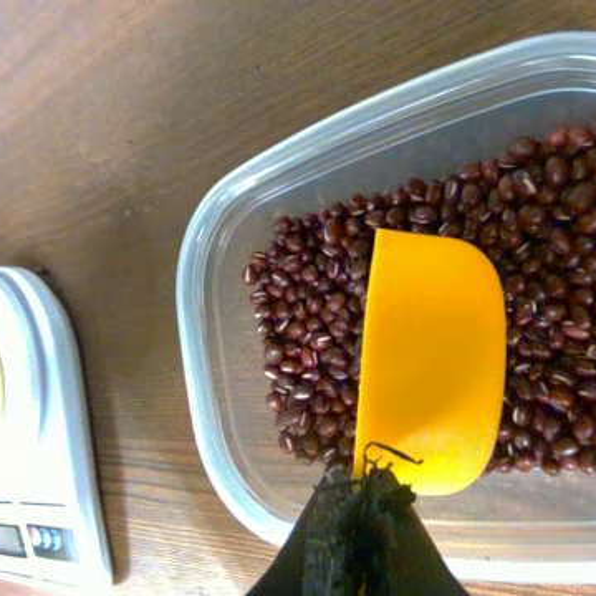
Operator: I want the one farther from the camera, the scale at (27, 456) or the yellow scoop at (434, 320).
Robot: The scale
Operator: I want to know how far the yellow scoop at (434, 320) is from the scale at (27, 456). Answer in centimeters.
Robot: Around 33.0 cm
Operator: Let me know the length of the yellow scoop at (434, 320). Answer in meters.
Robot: Around 0.061 m
